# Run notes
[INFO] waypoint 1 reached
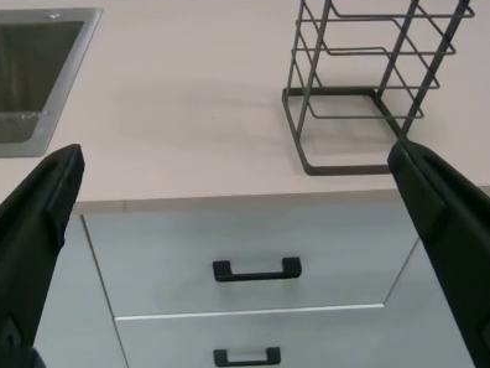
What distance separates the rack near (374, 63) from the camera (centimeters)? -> About 60.5 centimeters
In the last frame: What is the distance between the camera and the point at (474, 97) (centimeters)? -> About 54.1 centimeters
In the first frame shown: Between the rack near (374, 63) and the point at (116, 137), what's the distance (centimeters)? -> About 38.9 centimeters
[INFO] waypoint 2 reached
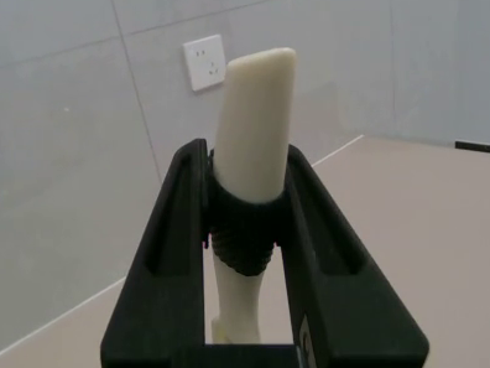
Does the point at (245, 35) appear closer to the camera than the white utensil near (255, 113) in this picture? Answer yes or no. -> No
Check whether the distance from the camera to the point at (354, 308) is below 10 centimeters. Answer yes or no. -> Yes
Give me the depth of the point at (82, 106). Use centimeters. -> About 45.6 centimeters
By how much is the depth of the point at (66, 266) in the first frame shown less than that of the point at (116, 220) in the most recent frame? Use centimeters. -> 11.9 centimeters
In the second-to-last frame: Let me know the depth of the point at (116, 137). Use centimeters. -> About 43.3 centimeters
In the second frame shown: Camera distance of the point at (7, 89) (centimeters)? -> About 39.9 centimeters
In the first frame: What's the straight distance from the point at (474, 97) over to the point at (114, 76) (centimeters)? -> About 47.1 centimeters
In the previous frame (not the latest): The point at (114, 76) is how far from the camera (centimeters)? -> About 54.1 centimeters
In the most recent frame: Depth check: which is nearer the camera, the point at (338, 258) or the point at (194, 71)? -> The point at (338, 258)
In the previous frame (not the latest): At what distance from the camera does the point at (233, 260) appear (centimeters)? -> About 44.3 centimeters
